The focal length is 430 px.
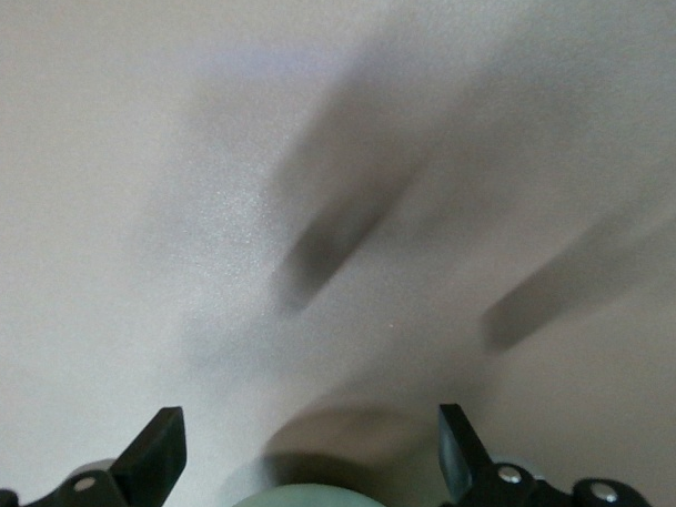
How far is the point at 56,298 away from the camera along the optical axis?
0.21m

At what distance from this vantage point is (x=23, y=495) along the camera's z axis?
309 mm

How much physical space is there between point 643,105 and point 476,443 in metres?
0.11

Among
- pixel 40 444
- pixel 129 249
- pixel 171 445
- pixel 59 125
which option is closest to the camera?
pixel 171 445

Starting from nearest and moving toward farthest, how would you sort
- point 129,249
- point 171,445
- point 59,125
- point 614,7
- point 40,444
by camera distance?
point 614,7 → point 171,445 → point 59,125 → point 129,249 → point 40,444

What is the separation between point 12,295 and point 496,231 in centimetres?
22.6

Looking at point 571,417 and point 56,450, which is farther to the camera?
point 56,450

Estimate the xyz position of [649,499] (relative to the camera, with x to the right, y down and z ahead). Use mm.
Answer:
(141, 112, 192)

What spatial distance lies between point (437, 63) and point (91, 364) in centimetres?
21.9

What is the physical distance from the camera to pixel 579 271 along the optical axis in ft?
0.48

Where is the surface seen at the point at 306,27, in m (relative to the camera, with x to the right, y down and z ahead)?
(-0.009, -0.068, 0.128)

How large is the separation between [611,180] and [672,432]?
0.12 m

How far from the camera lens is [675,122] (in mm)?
121

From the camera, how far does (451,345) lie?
17.3cm

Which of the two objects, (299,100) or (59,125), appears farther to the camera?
(59,125)

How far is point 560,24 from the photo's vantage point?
11.5 cm

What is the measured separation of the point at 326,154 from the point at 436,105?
0.04 meters

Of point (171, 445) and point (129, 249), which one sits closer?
point (171, 445)

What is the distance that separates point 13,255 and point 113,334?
57 millimetres

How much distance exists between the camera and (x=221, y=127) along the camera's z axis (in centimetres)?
14.8

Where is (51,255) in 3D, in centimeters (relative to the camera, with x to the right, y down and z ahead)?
(-12.9, 0.1, 19.3)

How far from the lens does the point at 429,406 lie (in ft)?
0.63

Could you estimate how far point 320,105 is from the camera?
0.14m
